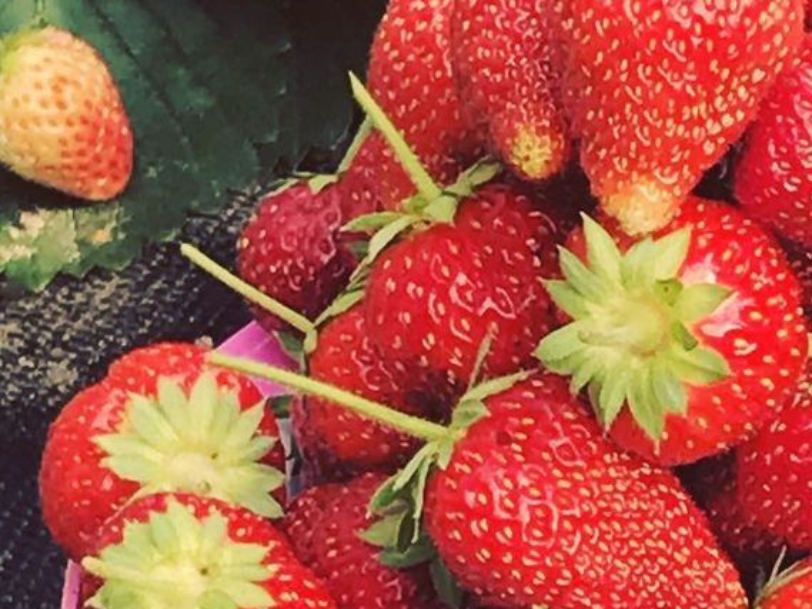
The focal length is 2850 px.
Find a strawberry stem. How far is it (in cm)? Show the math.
Pixel: (334, 397)
Edges: (209, 354), (443, 434)
Apparent size = √((443 − 209)² + (434 − 354)²) = 247 px
Actual size ≈ 3.7 cm
Depth = focal length × actual size ÷ apparent size = 2850 × 3.7 ÷ 247 = 42.7 cm
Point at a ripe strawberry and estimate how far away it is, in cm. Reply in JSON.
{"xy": [671, 34], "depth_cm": 39.8}
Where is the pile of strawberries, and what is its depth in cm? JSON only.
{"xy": [727, 395], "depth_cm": 41.4}
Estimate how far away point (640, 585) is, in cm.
42.6
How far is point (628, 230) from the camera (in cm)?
41.0
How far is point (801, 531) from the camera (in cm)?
44.0
